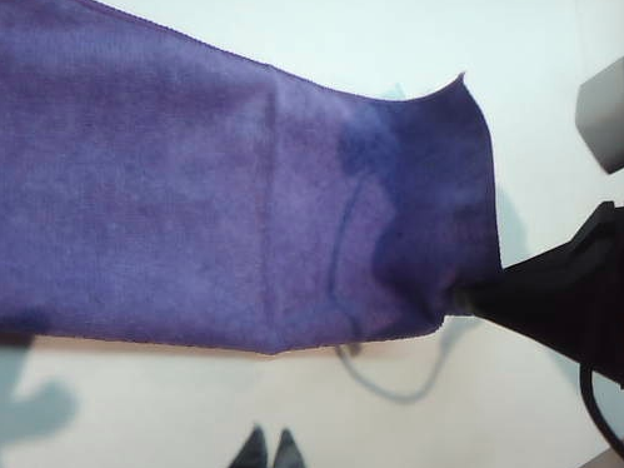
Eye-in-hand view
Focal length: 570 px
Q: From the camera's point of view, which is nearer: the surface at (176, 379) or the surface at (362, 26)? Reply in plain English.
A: the surface at (176, 379)
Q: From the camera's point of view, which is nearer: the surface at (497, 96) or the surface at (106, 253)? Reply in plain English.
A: the surface at (106, 253)
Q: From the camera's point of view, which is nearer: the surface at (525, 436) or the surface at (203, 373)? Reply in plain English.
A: the surface at (203, 373)
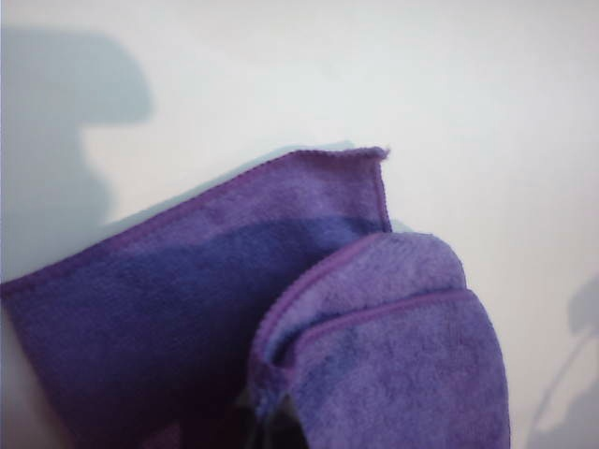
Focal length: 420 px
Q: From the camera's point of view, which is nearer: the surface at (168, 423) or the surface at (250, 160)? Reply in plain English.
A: the surface at (168, 423)
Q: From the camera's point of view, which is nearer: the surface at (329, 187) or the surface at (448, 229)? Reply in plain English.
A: the surface at (329, 187)
